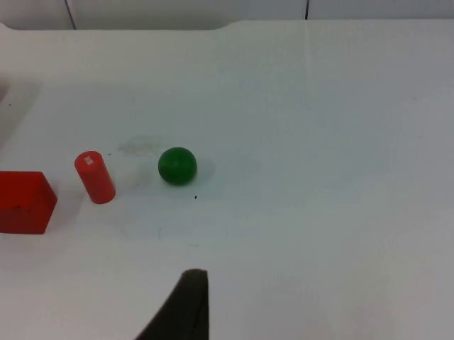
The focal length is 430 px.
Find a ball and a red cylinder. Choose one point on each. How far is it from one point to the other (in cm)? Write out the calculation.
Ball: pixel (177, 164), depth ≈ 47.7 cm
Red cylinder: pixel (89, 163), depth ≈ 44.6 cm
Offset in the image plane ≈ 8.7 cm
Depth offset = 47.7 - 44.6 = 3.1 cm
Distance = √(offset in the image plane² + depth offset²) = √(8.7² + 3.1²) = 9.2 cm
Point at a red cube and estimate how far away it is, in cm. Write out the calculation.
Pixel: (27, 196)
Edge pixels: (28, 172), (28, 233)
Apparent size = 233 - 172 = 61 px
Real size ≈ 6.4 cm
Distance = focal length · real size / apparent size = 430 · 6.4 / 61 = 45.1 cm
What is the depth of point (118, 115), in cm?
58.3
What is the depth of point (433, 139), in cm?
53.1
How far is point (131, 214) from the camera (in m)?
0.475
